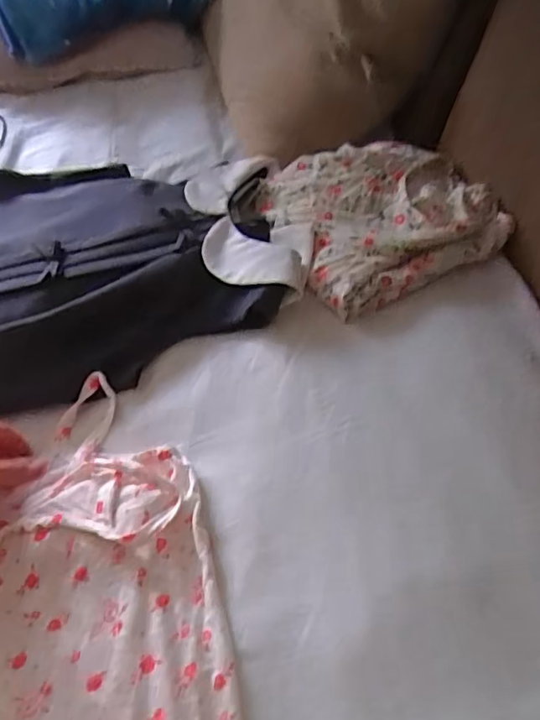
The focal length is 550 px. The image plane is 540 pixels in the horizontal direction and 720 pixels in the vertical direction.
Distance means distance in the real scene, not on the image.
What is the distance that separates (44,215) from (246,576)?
524mm

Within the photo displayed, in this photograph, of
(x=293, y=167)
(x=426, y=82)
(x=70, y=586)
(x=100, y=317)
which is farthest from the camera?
(x=426, y=82)

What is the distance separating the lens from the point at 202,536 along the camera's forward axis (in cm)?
45.3

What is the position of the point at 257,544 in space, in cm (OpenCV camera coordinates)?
(-1.1, 15.1, 45.4)

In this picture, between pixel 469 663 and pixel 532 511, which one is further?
pixel 532 511

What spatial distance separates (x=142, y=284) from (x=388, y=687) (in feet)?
1.451

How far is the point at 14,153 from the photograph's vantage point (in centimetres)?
86.2

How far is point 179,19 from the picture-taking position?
933 millimetres

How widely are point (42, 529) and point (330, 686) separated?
0.261 m

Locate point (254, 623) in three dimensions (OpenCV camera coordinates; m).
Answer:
(-0.012, 0.200, 0.420)

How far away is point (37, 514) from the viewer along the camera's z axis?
0.473m

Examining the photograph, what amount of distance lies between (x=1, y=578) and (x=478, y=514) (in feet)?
1.285

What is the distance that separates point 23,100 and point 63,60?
9.3 cm

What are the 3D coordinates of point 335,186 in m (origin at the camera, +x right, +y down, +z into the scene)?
(0.078, -0.206, 0.659)

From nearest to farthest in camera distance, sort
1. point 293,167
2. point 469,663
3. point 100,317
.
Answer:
point 469,663 < point 100,317 < point 293,167

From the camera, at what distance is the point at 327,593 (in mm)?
431

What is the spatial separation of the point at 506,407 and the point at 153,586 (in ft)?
1.127

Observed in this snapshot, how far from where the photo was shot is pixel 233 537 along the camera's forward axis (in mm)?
457

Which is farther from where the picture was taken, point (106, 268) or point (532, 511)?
point (106, 268)

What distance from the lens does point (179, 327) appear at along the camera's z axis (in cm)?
59.7

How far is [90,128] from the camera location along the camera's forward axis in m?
0.872

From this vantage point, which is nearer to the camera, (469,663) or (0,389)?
(469,663)

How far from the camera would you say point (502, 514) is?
1.488 feet
